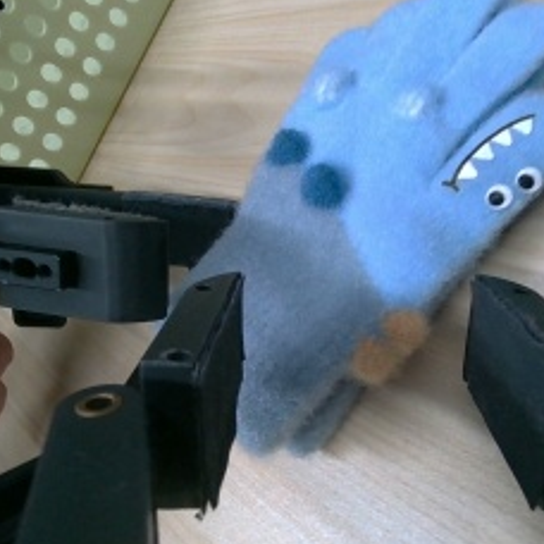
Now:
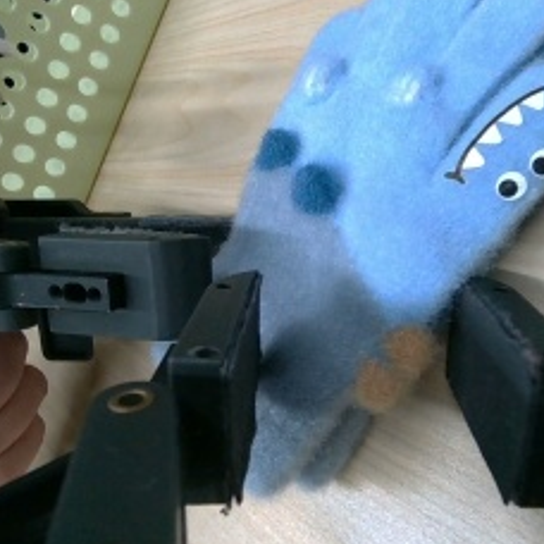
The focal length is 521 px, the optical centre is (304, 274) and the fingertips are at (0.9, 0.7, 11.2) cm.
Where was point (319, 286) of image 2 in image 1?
[321, 271]
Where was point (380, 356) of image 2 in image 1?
[377, 334]
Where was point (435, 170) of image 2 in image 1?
[433, 178]
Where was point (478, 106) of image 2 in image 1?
[473, 126]
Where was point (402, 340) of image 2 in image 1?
[397, 320]
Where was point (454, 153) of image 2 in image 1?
[451, 165]
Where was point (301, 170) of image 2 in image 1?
[313, 168]
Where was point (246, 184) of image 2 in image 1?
[254, 177]
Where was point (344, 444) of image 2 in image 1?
[333, 416]
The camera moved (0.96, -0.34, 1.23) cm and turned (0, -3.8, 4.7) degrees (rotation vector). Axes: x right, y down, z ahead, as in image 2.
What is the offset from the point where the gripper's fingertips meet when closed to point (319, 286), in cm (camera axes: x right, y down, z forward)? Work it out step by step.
In image 1: (321, 271)
Lens distortion: small
With the camera's turn undone = (321, 271) rotated by (0, 3.8, -4.7) degrees = (355, 268)
Shift in x = 355 - 319 = 36 px
Pixels from centre = 355 - 304 = 51 px
Depth = (focal length * move right - pixels from centre * move ahead) / shift = (521 * 0.96 - 51 * 1.23) / 36 = (500.16 - 62.73) / 36 = 437.43 / 36 = 12.2 cm
Right of the camera = (x - centre x) * depth / focal length = (319 - 304) * 12.2 / 521 = 0.4 cm
Down from the camera = (y - centre y) * depth / focal length = (286 - 274) * 12.2 / 521 = 0.3 cm
Offset = (right, down, depth) - fingertips = (0.4, 0.3, 12.2) - (0.9, 0.7, 11.2) = (-0.5, -0.4, 1.0) cm
If I closed now, would that point be between the fingertips? maybe
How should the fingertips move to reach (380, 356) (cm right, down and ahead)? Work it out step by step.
In image 1: (377, 334)
Lens distortion: small
With the camera's turn undone = (377, 334) rotated by (0, 3.8, -4.7) degrees = (417, 327)
Shift in x = 417 - 380 = 37 px
Pixels from centre = 417 - 304 = 113 px
Depth = (focal length * move right - pixels from centre * move ahead) / shift = (521 * 0.96 - 113 * 1.23) / 37 = (500.16 - 138.99) / 37 = 361.17 / 37 = 9.8 cm
Right of the camera = (x - centre x) * depth / focal length = (380 - 304) * 9.8 / 521 = 1.4 cm
Down from the camera = (y - centre y) * depth / focal length = (356 - 274) * 9.8 / 521 = 1.5 cm
Offset = (right, down, depth) - fingertips = (1.4, 1.5, 9.8) - (0.9, 0.7, 11.2) = (0.5, 0.8, -1.4) cm
If I closed now, would that point be between the fingertips? yes
